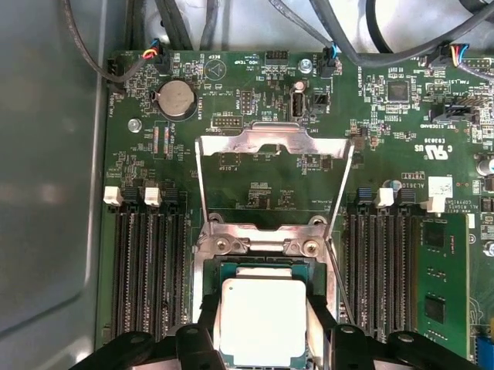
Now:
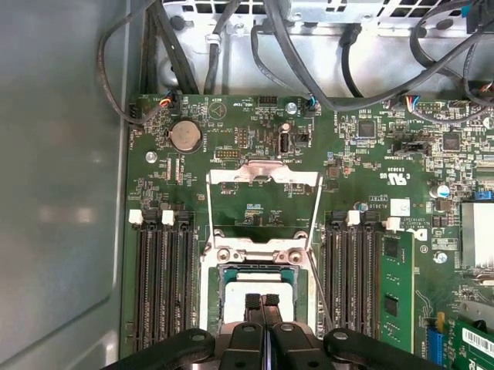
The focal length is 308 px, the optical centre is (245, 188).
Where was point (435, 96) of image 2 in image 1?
[482, 53]
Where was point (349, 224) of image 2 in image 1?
[379, 206]
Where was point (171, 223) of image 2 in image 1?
[156, 204]
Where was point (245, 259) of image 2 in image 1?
[249, 250]
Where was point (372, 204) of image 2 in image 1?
[405, 183]
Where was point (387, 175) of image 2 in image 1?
[423, 147]
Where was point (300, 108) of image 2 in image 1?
[316, 66]
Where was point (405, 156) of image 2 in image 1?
[446, 124]
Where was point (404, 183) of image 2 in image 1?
[445, 157]
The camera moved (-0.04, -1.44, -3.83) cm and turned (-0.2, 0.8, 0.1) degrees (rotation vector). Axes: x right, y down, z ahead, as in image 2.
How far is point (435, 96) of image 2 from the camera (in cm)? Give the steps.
Same point in image 1: (482, 53)
Lens distortion: small
Without the rotation = (482, 53) rotated by (0.2, -0.8, -0.1) degrees = (475, 53)
Shift in y = 53 - 96 = -43 px
Pixels from centre = 53 - 188 = -135 px
Depth = (focal length × move down - pixels from centre × move ahead) / shift = (308 × (-1.44) - (-135) × (-3.83)) / (-43) = (-443.52 - 517.05) / (-43) = -960.57 / (-43) = 22.3 cm
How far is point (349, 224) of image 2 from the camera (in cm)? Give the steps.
Same point in image 1: (379, 206)
Lens distortion: small
Without the rotation = (379, 206) rotated by (0.2, -0.8, -0.1) degrees = (374, 205)
Shift in x = 374 - 349 = 25 px
Pixels from centre = 374 - 245 = 129 px
Depth = (focal length × move right - pixels from centre × move ahead) / shift = (308 × (-0.04) - 129 × (-3.83)) / 25 = (-12.32 - (-494.07)) / 25 = 481.75 / 25 = 19.3 cm
